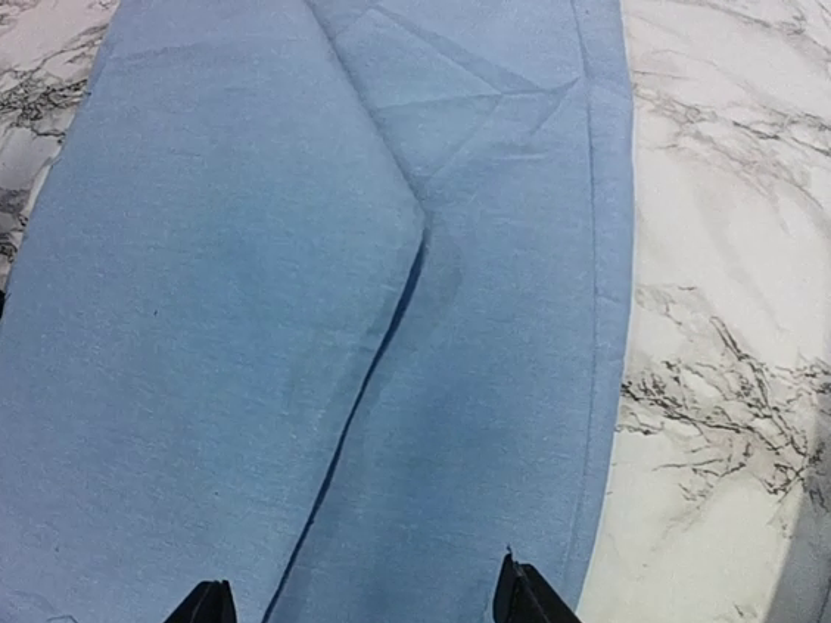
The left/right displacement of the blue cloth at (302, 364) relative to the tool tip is 1.6 centimeters left.
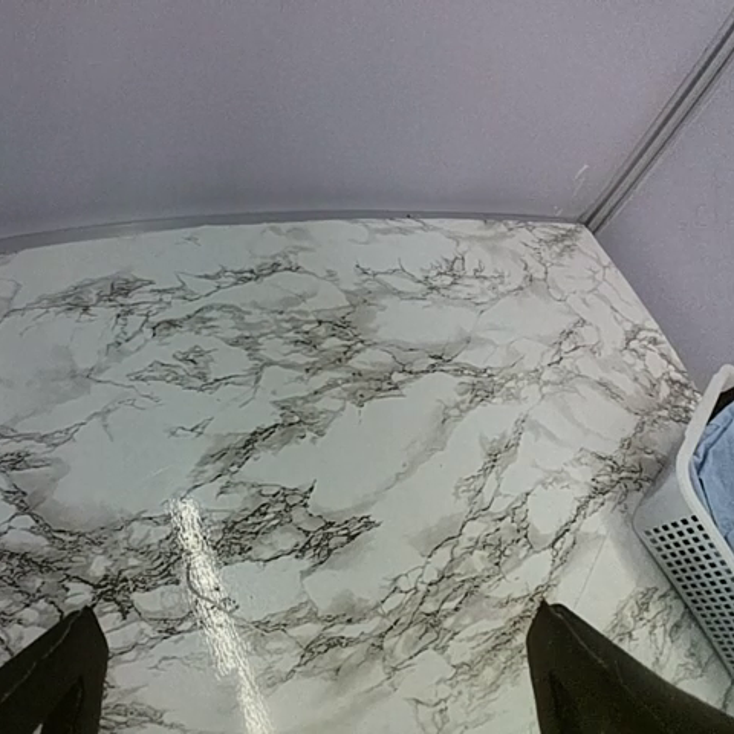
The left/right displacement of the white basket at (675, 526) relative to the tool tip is 31.5 centimeters right.
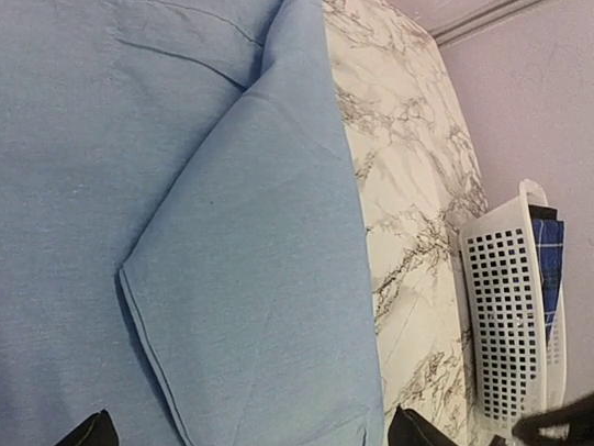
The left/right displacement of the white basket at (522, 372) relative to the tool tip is 31.3 centimeters right.
